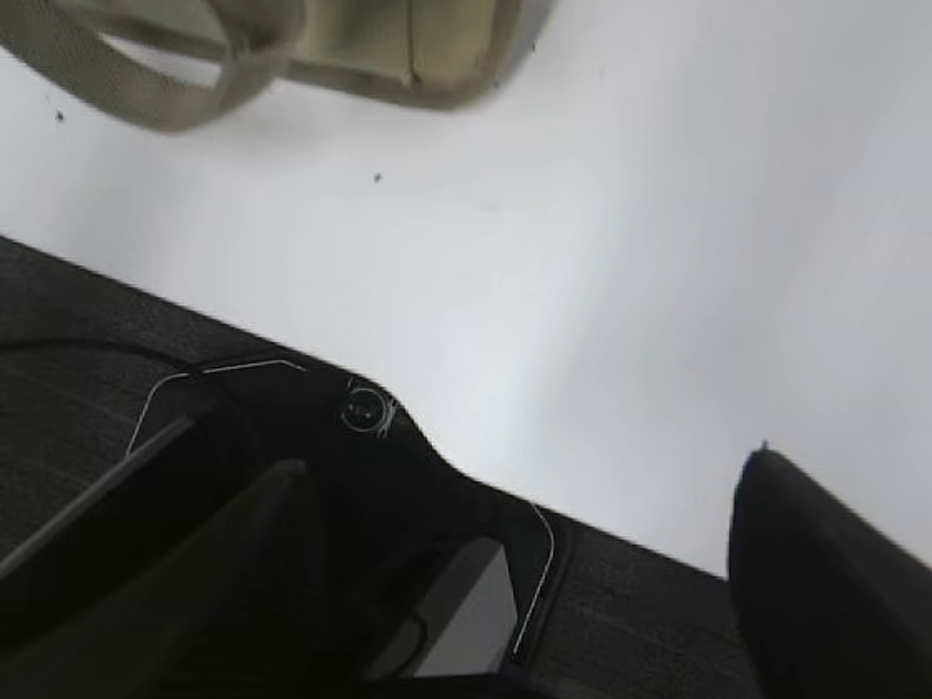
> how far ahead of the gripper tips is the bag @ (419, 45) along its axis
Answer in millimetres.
I'd say 251 mm.
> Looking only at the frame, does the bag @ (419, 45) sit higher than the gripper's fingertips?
Yes.
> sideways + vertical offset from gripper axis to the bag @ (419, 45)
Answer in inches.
To center the bag @ (419, 45) on the tool axis, the gripper moves 1.5 in to the left and 2.0 in up.
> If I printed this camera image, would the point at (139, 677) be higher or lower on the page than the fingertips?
In the camera image, the point at (139, 677) appears lower than the fingertips.
